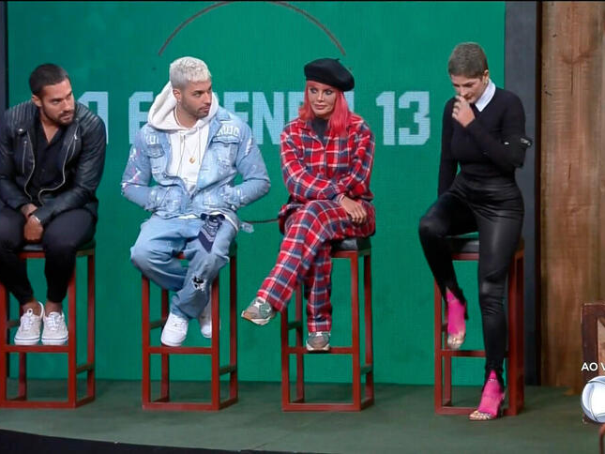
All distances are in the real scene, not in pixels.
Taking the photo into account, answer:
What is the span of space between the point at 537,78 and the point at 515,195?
64.8 inches

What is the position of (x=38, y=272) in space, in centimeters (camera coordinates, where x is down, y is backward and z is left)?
(21, -1203, 124)

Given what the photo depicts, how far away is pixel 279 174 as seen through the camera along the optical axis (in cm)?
1165

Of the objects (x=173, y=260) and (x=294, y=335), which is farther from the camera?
(x=294, y=335)

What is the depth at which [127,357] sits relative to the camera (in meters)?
11.9

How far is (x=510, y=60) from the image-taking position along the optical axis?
11171 mm

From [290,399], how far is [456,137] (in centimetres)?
141

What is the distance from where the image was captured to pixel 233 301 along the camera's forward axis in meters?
10.4

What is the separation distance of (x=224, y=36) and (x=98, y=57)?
63cm

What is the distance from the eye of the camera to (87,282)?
10.9 m

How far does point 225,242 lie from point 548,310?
201 cm

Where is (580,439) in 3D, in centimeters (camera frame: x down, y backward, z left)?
(74, -890, -96)

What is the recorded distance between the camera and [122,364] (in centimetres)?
1196

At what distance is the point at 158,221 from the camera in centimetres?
1017

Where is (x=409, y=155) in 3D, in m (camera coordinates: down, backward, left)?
(-0.32, -11.50, -0.48)

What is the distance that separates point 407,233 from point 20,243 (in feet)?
6.79

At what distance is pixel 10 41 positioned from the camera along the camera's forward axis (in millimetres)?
11998

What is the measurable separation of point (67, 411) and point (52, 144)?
3.61 ft

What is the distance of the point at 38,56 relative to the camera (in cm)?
1196

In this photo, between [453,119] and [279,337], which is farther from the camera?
[279,337]
